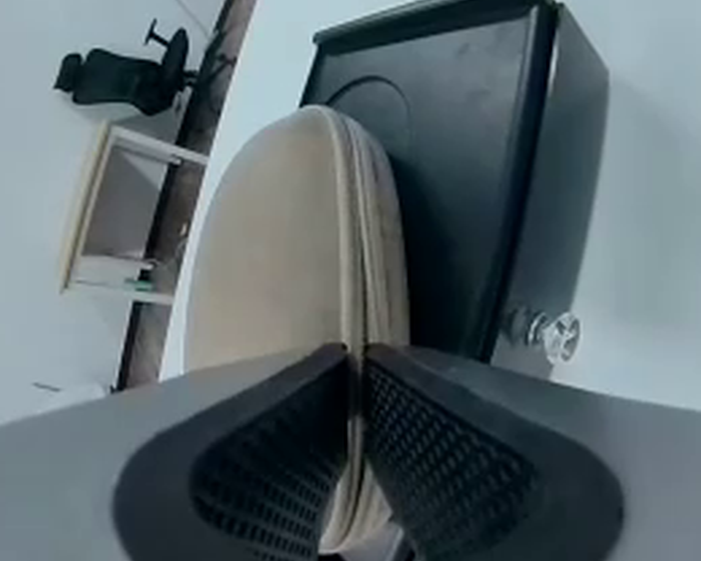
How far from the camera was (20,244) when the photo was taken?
235.3 centimetres

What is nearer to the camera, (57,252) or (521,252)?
(521,252)

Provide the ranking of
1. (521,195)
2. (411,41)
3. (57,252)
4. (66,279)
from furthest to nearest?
(57,252) → (66,279) → (411,41) → (521,195)

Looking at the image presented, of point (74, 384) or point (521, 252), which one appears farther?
point (74, 384)

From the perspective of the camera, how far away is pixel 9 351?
97.55 inches

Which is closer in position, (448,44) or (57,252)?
(448,44)

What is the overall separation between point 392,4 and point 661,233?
0.257m

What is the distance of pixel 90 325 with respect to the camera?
278.5cm

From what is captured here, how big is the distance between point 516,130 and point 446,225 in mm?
39

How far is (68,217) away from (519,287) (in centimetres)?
310.5

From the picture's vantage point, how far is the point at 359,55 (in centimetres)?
17.7

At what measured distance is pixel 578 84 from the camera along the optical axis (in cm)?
12.8

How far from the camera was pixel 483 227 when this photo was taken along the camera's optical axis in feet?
0.413

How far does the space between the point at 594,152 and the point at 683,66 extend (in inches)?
2.19

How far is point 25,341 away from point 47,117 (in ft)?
5.137

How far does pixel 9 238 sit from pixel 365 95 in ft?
10.218

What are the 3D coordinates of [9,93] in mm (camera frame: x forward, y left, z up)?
(2008, 2269, 1054)

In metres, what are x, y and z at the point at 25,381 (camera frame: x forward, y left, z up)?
(2.591, 2.281, -0.871)

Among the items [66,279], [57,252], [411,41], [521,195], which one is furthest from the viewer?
[57,252]

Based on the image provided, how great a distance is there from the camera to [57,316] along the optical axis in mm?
2633

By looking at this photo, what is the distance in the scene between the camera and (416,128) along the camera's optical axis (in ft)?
0.491

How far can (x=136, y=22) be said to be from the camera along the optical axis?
2326mm

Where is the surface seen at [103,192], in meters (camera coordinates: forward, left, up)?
(2.602, 1.754, 0.530)
